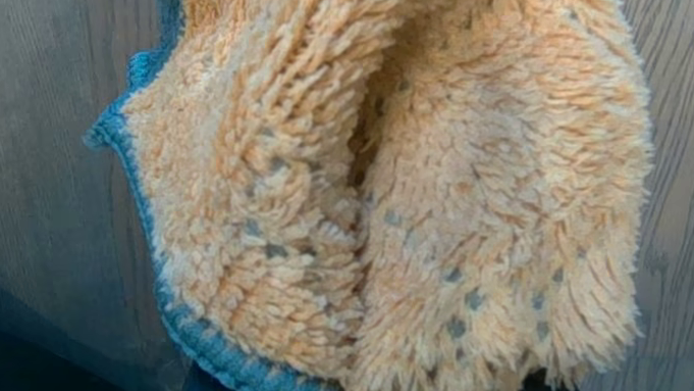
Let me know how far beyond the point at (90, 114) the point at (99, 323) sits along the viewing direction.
by 3.2 inches
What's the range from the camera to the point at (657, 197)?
It's about 18.5 inches away.
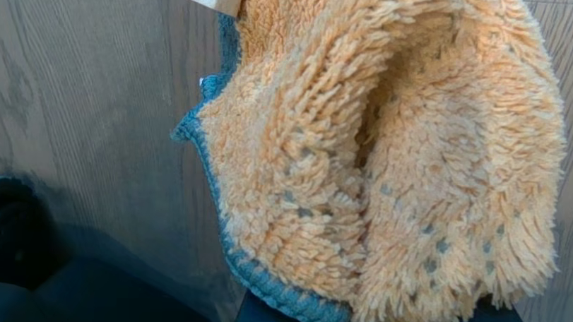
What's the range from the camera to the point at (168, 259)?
It's about 20.7 inches away.
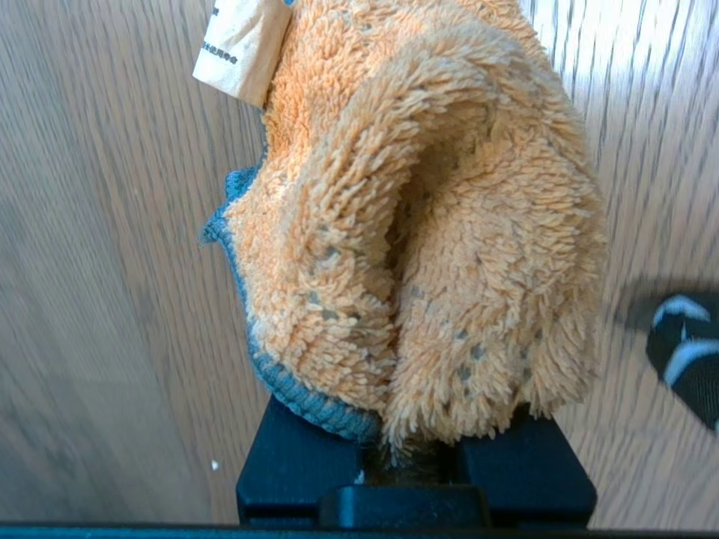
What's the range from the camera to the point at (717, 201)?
It's about 9.5 inches away.
